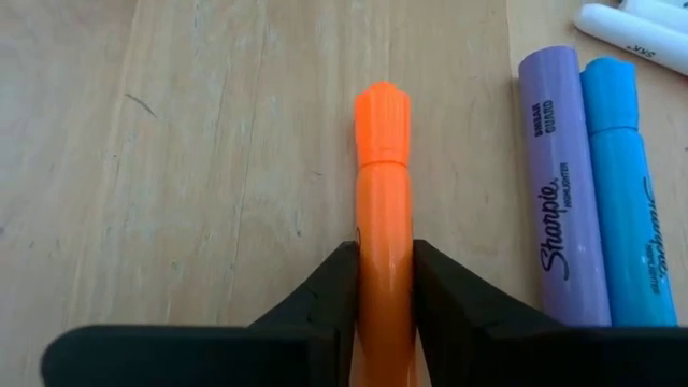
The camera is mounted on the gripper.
From the lens, the point at (301,208) is about 11 cm away.
Along the camera's viewing axis, the point at (595,177) is 11 cm out.
Looking through the camera, the point at (532,241) is about 11 cm away.
The camera sees the point at (455,146) at a depth of 12 cm.
The z-distance from the camera to the point at (622,296) is 10 cm.
The distance between the lens and the point at (632,259) is 10 cm.
The estimated distance from the point at (565,181) to the point at (632,259) is 3 cm.
